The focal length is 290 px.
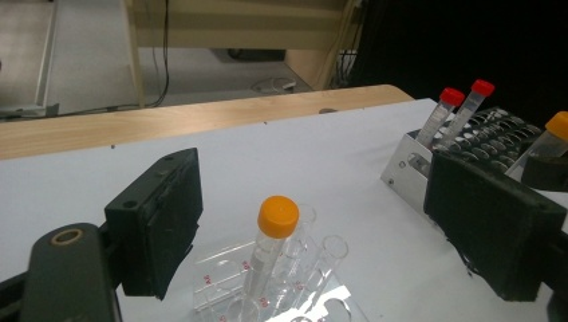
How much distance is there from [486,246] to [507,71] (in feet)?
3.872

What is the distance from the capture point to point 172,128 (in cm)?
41.3

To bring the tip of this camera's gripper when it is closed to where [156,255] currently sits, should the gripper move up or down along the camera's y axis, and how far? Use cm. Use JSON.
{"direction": "down", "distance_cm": 2.1}

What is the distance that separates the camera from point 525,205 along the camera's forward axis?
6.6cm

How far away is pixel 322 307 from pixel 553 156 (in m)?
0.179

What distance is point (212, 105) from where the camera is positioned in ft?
1.561

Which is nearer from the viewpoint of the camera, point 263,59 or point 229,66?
point 229,66

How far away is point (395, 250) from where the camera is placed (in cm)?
29.8

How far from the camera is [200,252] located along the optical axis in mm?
254

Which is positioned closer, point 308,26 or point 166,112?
point 166,112

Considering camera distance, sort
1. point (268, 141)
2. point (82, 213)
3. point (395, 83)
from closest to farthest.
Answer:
point (82, 213) < point (268, 141) < point (395, 83)

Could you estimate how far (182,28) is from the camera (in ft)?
4.506

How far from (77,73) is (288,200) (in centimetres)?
205.1

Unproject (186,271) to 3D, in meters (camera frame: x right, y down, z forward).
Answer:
(-0.080, 0.091, 0.240)

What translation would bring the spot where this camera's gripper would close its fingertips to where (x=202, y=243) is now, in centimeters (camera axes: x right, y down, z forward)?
(-8.3, 7.2, 15.0)

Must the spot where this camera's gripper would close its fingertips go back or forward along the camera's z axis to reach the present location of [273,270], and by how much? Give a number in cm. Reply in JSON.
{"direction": "forward", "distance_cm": 7.0}

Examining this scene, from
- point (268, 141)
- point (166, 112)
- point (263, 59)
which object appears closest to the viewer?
point (268, 141)

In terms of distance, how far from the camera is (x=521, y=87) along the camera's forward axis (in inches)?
37.21

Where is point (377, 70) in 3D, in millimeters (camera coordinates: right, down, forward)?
(481, -466, 1494)

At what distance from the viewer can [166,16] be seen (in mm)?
1250

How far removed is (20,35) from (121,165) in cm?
238.7

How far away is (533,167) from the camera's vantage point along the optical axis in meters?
0.191

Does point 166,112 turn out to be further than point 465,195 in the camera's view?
Yes

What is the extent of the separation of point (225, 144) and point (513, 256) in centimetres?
33.5

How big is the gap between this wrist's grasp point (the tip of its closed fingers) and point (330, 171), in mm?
268

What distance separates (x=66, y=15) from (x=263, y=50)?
1.611m

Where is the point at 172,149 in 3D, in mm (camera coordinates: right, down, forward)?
(-134, -14, 349)
